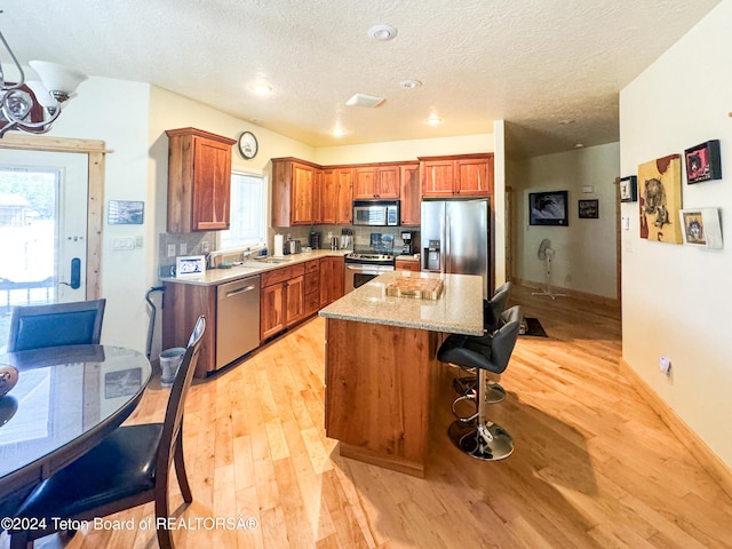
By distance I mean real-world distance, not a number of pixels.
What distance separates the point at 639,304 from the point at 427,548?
2778mm

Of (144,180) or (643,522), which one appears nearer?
(643,522)

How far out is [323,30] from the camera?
235cm

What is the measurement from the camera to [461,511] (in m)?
1.72

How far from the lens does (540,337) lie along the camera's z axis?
14.1ft

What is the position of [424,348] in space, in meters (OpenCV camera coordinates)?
(0.33, 0.41, 1.92)

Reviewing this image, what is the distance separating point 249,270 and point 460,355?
2.50 metres

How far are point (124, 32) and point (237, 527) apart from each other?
10.3 feet

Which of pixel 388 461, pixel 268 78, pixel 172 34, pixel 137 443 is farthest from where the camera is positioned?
pixel 268 78

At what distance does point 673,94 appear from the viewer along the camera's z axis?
8.09ft

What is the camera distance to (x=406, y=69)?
292 centimetres

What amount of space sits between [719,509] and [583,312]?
418 cm

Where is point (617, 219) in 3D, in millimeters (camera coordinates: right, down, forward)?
(4217, -932, 5793)

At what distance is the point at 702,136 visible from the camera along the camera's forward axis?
2.14 metres

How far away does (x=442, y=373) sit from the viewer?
9.89ft

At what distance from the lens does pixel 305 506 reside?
176 centimetres

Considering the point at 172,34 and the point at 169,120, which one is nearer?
the point at 172,34

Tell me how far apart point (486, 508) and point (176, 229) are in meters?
3.37

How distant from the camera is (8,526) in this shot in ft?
3.71

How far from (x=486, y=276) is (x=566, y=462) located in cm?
268

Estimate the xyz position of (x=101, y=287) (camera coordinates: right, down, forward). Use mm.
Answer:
(-2423, 120, 3156)

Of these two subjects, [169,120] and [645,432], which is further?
[169,120]

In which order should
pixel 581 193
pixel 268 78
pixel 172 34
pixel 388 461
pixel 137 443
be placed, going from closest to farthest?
pixel 137 443, pixel 388 461, pixel 172 34, pixel 268 78, pixel 581 193
